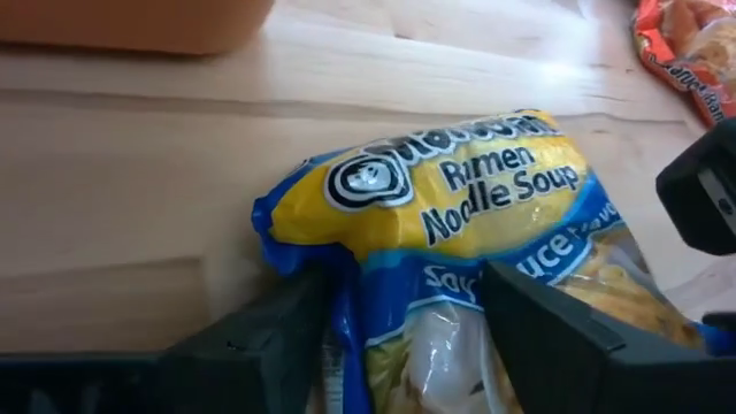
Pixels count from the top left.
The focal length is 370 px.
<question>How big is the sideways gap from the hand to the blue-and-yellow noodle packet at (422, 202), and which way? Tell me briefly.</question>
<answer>Best guess: 0.1 inches to the right.</answer>
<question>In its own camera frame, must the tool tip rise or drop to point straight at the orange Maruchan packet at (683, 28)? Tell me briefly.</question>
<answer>Up from the camera's view.</answer>
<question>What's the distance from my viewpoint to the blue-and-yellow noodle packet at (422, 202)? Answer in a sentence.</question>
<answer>It's roughly 3.7 inches from the lens.</answer>
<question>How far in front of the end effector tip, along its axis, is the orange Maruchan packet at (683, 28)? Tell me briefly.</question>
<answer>Something like 7.3 inches.</answer>
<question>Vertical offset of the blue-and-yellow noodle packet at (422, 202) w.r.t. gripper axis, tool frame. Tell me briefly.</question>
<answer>Roughly 1.0 inches up.</answer>
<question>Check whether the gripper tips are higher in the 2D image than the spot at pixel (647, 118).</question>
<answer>No.</answer>
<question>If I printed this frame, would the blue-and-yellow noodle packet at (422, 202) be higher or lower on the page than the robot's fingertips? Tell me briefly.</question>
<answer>In the frame, the blue-and-yellow noodle packet at (422, 202) appears higher than the robot's fingertips.</answer>
